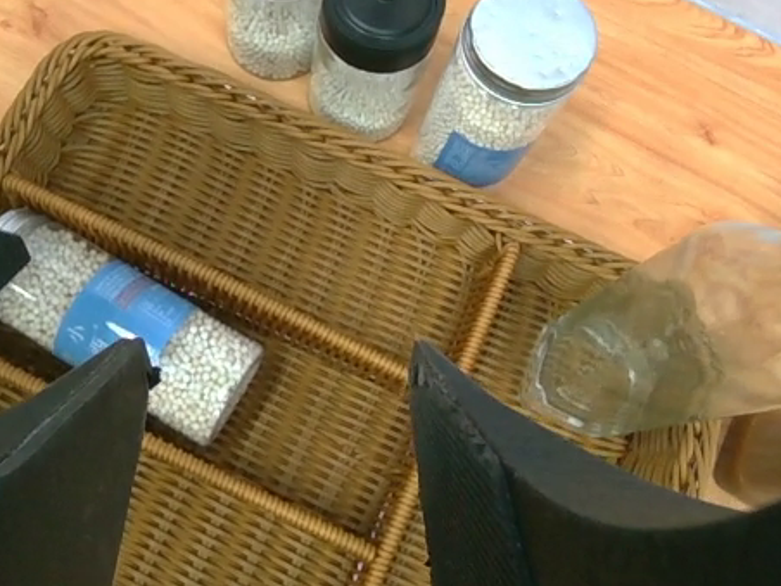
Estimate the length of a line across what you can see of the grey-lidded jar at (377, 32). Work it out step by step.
Physical span ≈ 5.7 cm
Opposite edges: (321, 14), (430, 50)
Span in the image = sqrt((430 - 321)^2 + (50 - 14)^2) = 115 px
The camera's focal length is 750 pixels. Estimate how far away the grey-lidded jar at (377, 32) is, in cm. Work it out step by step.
Depth = focal length * physical span / span in the image = 750 * 5.7 / 115 = 37.2 cm
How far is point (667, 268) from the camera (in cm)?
27.1
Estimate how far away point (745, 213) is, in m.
0.465
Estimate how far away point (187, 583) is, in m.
0.385
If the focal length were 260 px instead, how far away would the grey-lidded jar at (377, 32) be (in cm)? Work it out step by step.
Depth = focal length * physical span / span in the image = 260 * 5.7 / 115 = 12.9 cm
